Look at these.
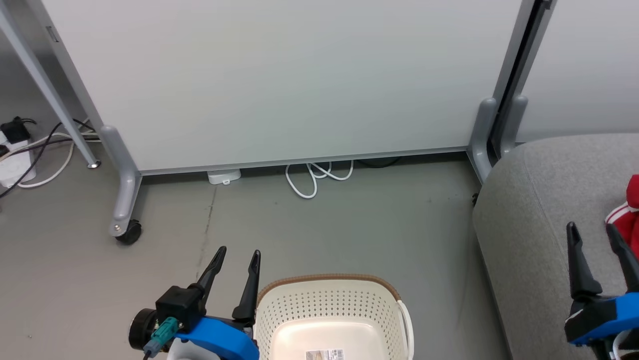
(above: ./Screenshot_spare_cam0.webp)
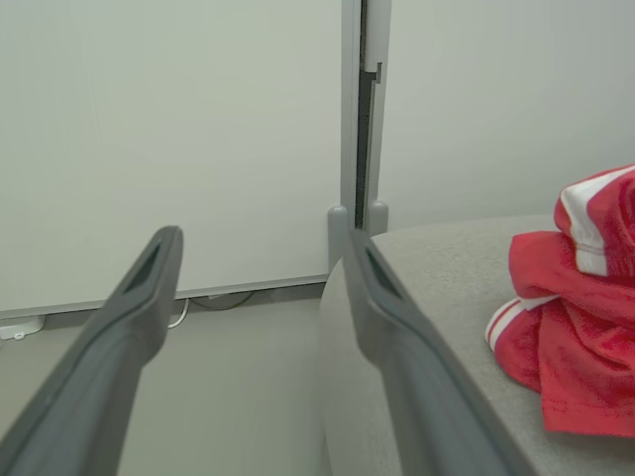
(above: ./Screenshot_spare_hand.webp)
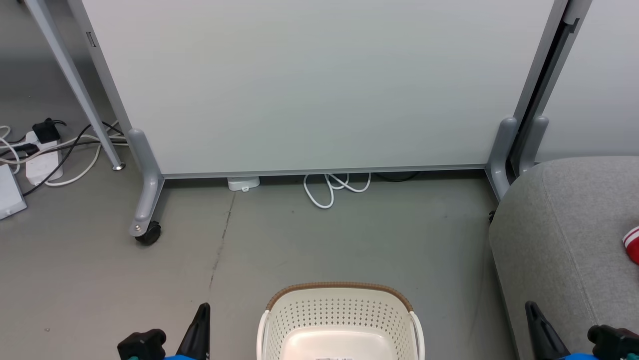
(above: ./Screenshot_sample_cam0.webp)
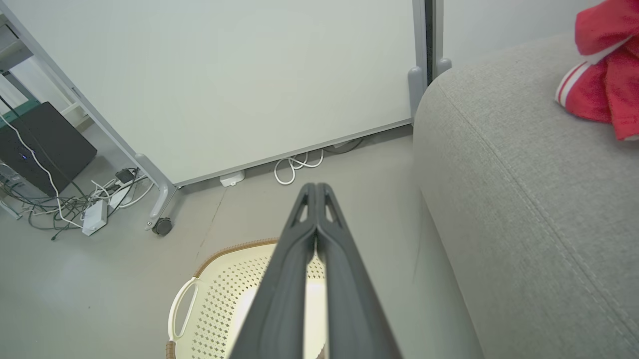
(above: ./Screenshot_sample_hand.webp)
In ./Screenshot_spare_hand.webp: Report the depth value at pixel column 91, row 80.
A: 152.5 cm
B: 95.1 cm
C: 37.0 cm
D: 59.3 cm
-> D
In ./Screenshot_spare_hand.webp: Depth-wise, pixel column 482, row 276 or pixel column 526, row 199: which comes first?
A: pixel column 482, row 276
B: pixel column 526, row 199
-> A
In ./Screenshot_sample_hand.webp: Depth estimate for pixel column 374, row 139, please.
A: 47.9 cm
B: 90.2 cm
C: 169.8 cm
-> B
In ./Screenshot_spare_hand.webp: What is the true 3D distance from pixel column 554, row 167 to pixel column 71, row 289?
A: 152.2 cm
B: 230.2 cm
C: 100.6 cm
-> C
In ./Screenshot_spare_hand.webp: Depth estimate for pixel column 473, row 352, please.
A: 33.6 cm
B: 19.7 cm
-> A
